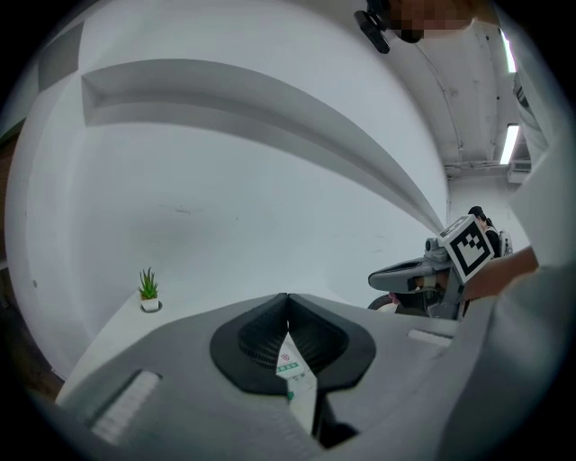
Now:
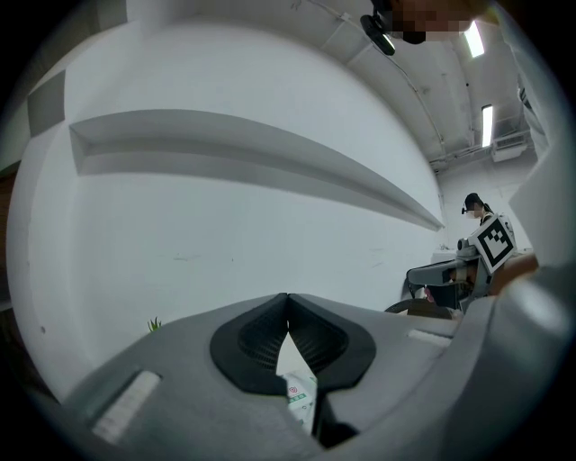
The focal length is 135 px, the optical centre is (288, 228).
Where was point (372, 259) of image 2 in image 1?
[373, 245]
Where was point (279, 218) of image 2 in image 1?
[290, 183]
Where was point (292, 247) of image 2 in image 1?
[298, 215]
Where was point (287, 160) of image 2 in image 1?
[305, 128]
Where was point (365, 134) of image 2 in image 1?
[387, 118]
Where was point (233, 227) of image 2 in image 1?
[242, 185]
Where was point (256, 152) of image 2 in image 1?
[275, 115]
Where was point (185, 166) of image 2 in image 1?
[200, 118]
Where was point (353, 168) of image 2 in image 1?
[370, 148]
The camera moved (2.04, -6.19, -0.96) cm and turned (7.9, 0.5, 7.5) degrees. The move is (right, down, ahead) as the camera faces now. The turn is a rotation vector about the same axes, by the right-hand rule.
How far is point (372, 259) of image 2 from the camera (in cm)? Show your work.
In image 1: (373, 245)
Lens distortion: too large to triangulate
Depth ≈ 80.7 cm
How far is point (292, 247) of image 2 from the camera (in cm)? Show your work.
In image 1: (298, 215)
Lens distortion: small
With the camera's turn undone = (298, 215) rotated by (-7.9, -0.5, -7.5) degrees = (296, 232)
Parallax in y = 232 - 247 = -15 px
Pixels from centre = 232 - 228 = 4 px
Depth = (focal length × move down - pixels from centre × move ahead) / parallax = (135 × (-6.19) - 4 × (-0.96)) / (-15) = (-835.65 - (-3.84)) / (-15) = -831.81 / (-15) = 55.5 cm
